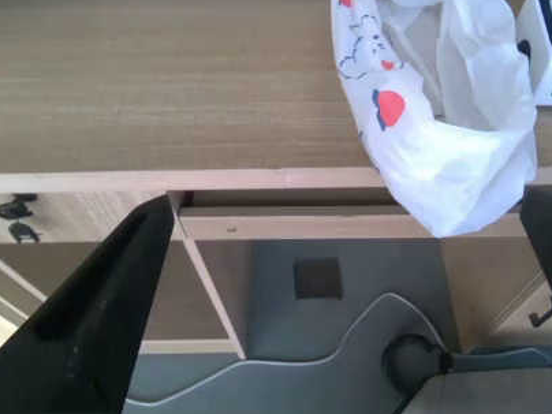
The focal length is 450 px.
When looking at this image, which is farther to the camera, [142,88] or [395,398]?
[395,398]

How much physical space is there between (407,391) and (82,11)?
0.897 metres

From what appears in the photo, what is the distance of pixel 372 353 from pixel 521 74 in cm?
75.3

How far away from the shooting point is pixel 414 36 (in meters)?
0.515

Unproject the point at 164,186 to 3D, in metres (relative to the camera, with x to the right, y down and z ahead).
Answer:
(-0.104, -0.018, 0.433)

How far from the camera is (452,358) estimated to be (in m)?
0.972

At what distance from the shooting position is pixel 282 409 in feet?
3.098

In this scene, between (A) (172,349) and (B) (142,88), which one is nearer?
(B) (142,88)

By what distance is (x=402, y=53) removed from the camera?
502mm

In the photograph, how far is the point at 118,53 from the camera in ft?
1.709

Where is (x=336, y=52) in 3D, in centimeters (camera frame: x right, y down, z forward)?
(5.1, -12.6, 37.3)

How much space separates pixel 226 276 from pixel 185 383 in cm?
35.3

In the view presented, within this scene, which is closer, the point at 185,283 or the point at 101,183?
the point at 101,183

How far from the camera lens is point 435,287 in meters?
1.078

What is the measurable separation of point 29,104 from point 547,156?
1.696 ft

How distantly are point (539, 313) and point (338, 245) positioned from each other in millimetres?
507

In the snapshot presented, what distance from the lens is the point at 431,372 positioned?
3.159ft

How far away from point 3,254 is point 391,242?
85.8 centimetres

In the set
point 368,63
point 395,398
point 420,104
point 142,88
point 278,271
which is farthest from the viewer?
point 278,271

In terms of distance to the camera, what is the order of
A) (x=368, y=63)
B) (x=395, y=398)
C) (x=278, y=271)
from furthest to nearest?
(x=278, y=271)
(x=395, y=398)
(x=368, y=63)

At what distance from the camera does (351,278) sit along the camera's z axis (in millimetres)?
1106

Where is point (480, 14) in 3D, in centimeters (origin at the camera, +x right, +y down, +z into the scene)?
(21.6, -20.3, 46.9)

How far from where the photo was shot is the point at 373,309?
1.056 m
